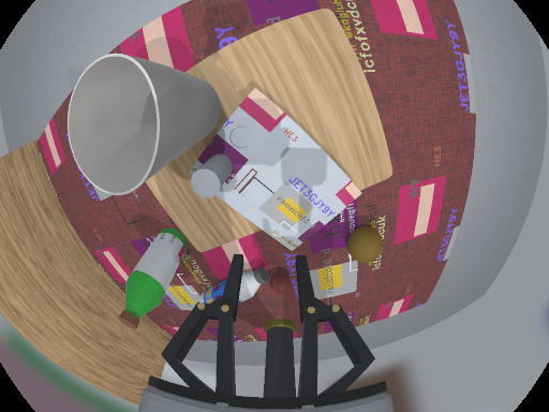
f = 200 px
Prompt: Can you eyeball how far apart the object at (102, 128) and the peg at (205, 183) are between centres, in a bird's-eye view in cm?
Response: 9.1

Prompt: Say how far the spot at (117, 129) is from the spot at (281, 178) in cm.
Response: 20.7

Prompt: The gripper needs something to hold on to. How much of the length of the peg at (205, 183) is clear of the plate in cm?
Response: 5.7

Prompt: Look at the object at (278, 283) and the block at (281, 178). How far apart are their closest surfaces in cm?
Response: 8.3

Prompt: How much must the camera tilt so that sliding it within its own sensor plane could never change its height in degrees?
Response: 29

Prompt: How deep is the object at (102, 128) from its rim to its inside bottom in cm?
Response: 15.7

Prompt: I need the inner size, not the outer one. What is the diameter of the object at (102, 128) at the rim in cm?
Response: 10.4

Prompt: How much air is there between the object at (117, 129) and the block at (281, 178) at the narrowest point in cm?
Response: 1.1

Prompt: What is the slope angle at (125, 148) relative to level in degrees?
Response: 88

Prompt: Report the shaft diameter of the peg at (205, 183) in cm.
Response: 3.2

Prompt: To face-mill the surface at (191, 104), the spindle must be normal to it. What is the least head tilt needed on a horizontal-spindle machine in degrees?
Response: 2

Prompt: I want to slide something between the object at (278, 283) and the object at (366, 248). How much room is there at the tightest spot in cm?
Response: 12.6

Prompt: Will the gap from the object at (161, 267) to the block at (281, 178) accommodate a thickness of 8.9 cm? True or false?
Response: True

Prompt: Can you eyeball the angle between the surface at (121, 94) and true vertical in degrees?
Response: 2

